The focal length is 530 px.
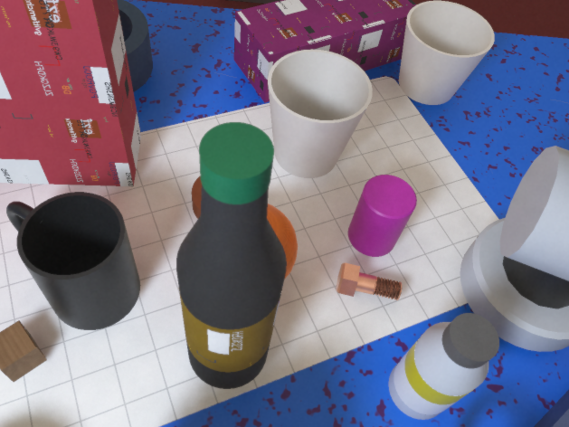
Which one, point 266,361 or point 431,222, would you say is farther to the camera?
point 431,222

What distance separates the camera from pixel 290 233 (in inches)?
15.69

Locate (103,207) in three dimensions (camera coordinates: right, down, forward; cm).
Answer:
(-12.7, -0.4, 37.1)

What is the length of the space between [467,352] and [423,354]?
0.113ft

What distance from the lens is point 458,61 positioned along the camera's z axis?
512 mm

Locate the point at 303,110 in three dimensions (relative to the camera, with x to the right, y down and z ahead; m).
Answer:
(0.019, -0.100, 0.514)

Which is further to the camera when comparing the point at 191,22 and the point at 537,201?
the point at 191,22

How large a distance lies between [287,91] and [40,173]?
22.9 centimetres

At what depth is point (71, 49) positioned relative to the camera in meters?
0.348

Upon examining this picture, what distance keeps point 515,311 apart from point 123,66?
14.16 inches

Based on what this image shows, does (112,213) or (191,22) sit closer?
(112,213)

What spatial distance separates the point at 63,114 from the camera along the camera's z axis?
0.397 metres

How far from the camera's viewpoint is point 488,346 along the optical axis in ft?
1.019

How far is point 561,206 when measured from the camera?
0.334m

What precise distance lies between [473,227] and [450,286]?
2.76 inches

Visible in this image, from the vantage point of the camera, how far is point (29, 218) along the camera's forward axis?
1.150ft

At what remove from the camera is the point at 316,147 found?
0.452 metres

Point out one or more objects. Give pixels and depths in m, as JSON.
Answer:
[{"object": "bottle", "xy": [443, 365], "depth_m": 0.323}, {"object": "cylinder", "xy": [381, 214], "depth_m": 0.409}, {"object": "bolt", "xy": [365, 283], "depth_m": 0.423}]
